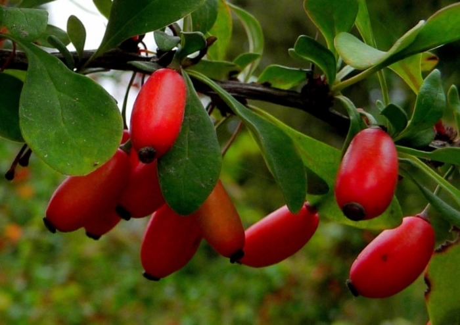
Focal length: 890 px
The ripe red fruit at [158, 114] — how long is it in m?

0.010 meters or so.

I need the width of the oval green leaf at [190, 158]. Answer in m.

0.007 meters, roughly.

What's the minimum gripper opening that fits around the ripe red fruit at [158, 114] in m?

About 0.005 meters across.

